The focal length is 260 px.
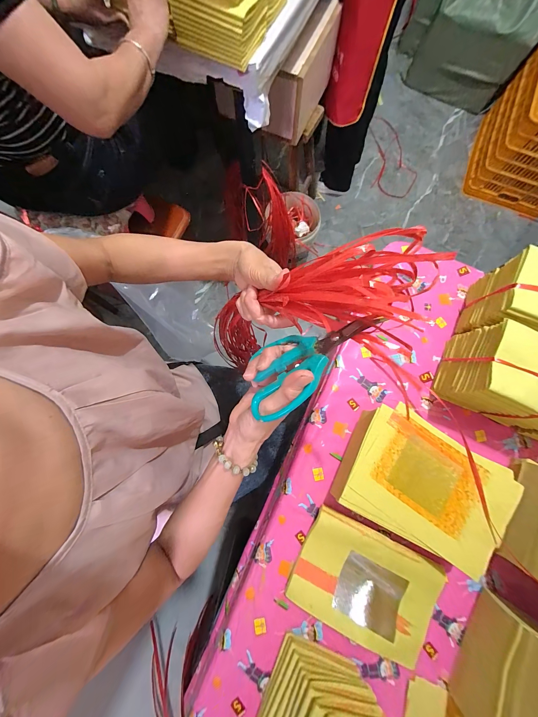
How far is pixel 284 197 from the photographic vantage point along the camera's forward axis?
1.107m

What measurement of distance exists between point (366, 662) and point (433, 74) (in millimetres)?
2484

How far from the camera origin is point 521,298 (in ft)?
1.303

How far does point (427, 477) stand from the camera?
0.408m

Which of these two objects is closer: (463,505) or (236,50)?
(463,505)

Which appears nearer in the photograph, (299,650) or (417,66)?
(299,650)

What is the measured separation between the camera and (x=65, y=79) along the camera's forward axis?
38.2 cm

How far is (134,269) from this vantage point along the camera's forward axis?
36.1 cm

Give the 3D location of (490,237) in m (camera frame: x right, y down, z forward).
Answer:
(1.231, -0.676, 1.421)

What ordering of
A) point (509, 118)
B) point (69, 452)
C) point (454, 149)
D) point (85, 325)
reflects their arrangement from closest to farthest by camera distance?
1. point (69, 452)
2. point (85, 325)
3. point (509, 118)
4. point (454, 149)

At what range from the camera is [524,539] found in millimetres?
380

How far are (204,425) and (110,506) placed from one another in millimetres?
296

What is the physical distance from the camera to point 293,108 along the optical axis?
80.8 cm

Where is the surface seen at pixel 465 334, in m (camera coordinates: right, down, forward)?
(0.359, -0.043, 0.467)

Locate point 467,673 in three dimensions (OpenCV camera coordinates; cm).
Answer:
(30.5, 48.4, 39.3)

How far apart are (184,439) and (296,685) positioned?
1.185ft

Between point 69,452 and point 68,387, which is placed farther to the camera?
point 68,387

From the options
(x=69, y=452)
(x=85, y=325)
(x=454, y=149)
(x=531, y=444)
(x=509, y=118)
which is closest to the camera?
(x=69, y=452)

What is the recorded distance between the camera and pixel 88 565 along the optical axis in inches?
8.00

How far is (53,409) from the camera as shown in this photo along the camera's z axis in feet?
0.635

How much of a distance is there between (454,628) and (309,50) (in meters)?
1.385

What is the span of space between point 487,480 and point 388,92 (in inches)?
83.46

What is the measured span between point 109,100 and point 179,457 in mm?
590
